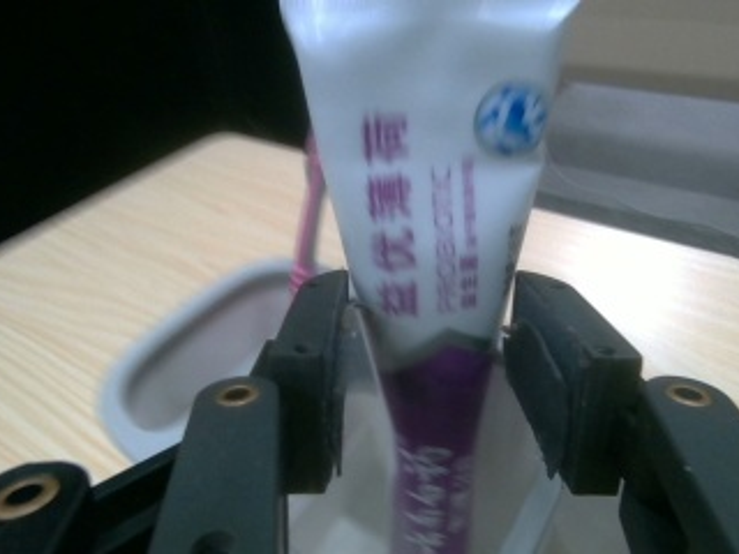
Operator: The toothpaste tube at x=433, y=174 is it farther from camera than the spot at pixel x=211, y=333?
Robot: no
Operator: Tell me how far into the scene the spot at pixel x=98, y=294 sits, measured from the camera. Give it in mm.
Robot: 350 mm
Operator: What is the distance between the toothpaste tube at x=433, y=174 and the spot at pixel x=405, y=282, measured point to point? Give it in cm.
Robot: 2.0 cm
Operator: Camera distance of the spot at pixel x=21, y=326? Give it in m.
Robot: 0.332 m
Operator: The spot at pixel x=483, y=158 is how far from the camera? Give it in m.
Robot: 0.079 m
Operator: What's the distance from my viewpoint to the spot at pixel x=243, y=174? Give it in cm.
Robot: 46.5 cm
